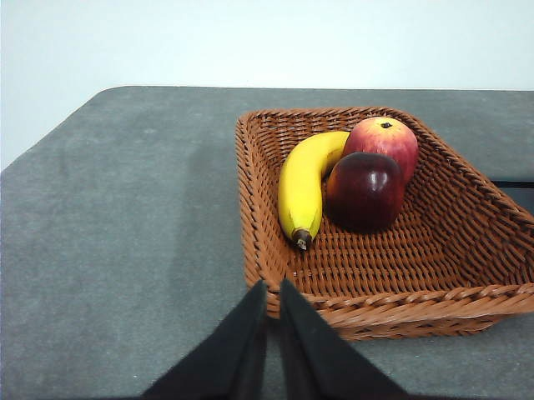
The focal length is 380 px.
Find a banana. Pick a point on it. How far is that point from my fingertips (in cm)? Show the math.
Where the fingertips would meet: at (276, 291), depth ~ 12.3 cm
Banana: at (303, 188), depth ~ 31.0 cm
Ahead = object depth - fingertip depth = 31.0 - 12.3 = 18.7 cm
Right of the fingertips ~ 2.4 cm
Down from the fingertips ~ -3.9 cm
Distance = sqrt(ahead**2 + right**2 + down**2) = sqrt(18.7**2 + 2.4**2 + (-3.9)**2) = 19.3 cm
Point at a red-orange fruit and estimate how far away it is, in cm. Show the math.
Position in the image: (384, 141)
Edge pixels: (353, 129), (417, 160)
Size in the image = sqrt((417 - 353)**2 + (160 - 129)**2) = 71 px
True size ~ 6.4 cm
Distance from the camera = focal length * true size / size in the image = 380 * 6.4 / 71 = 34.3 cm
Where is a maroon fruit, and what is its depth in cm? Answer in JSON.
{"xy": [364, 192], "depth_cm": 29.5}
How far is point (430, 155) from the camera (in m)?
0.36
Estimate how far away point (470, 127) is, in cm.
55.6
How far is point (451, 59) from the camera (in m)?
0.69
